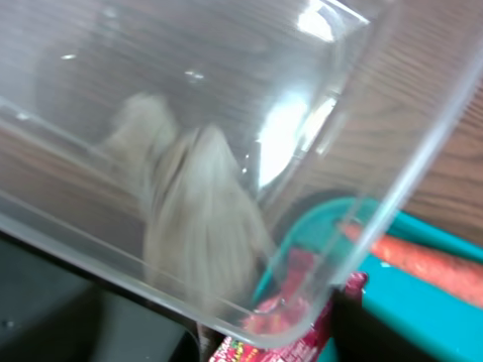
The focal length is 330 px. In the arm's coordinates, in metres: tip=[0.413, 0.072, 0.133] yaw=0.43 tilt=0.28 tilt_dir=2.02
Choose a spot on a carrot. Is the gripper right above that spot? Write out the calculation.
Carrot: pixel (477, 284)
Going straight down, the gripper lands at: (216, 195)
Gap right in the image ≈ 0.169 m
Gap up in the image ≈ -0.050 m
Image right, in the arm's axes = (cos(yaw), sin(yaw)) = (cos(0.43), sin(0.43)) = (0.909, 0.417)
Image up, in the arm's axes = (-sin(yaw), cos(yaw)) = (-0.417, 0.909)
Move = gap right · image right + gap up · image up = 0.169 · (0.909, 0.417) + (-0.050) · (-0.417, 0.909) = (0.174, 0.025) m
Target = tip + move = (0.413, 0.072) + (0.174, 0.025) = (0.587, 0.097) m
Length of the move = √(0.174² + 0.025²) = 0.176 m
Lined up (within 0.02 m)? 0.176 ≥ 0.02, so no
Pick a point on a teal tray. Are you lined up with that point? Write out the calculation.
Teal tray: pixel (462, 333)
Going straight down, the gripper lands at: (216, 195)
Gap right in the image ≈ 0.187 m
Gap up in the image ≈ -0.105 m
Image right, in the arm's axes = (cos(yaw), sin(yaw)) = (cos(0.43), sin(0.43)) = (0.909, 0.417)
Image up, in the arm's axes = (-sin(yaw), cos(yaw)) = (-0.417, 0.909)
Move = gap right · image right + gap up · image up = 0.187 · (0.909, 0.417) + (-0.105) · (-0.417, 0.909) = (0.214, -0.017) m
Target = tip + move = (0.413, 0.072) + (0.214, -0.017) = (0.627, 0.055) m
Length of the move = √(0.214² + (-0.017)²) = 0.215 m
Lined up (within 0.02 m)? 0.215 ≥ 0.02, so no
